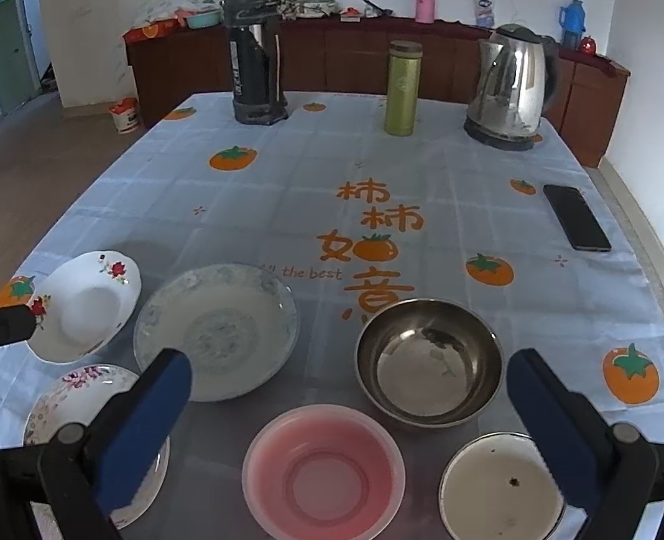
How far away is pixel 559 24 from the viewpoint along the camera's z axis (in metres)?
1.928

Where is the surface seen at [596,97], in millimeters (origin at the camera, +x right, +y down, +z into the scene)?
(1740, -1105, 1868)

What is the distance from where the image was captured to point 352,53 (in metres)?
2.139

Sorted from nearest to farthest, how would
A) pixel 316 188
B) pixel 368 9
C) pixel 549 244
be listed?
1. pixel 549 244
2. pixel 316 188
3. pixel 368 9

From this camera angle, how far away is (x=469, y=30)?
6.602ft

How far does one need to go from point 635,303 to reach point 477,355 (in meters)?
0.296

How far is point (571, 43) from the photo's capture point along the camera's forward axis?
1.891 meters

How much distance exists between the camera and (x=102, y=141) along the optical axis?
271.5 centimetres

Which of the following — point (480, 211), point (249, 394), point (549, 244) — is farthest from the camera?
point (480, 211)

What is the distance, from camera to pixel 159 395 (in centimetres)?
9.1

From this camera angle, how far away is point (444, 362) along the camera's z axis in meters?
0.336

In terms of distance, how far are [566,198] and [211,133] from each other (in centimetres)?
71.6

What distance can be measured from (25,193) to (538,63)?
3.250m

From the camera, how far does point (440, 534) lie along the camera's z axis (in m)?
0.247

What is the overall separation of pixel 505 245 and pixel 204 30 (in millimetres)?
2614

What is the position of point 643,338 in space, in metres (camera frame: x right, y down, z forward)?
(0.392, 0.095, 0.358)

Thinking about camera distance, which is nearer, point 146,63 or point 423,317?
point 423,317

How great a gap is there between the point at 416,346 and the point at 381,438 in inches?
4.29

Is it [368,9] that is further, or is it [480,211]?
[368,9]

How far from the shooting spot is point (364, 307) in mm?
419

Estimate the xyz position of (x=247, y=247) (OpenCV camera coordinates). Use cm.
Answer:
(-11.1, -2.9, 49.4)

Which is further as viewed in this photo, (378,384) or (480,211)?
(480,211)

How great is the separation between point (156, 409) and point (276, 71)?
75.2cm
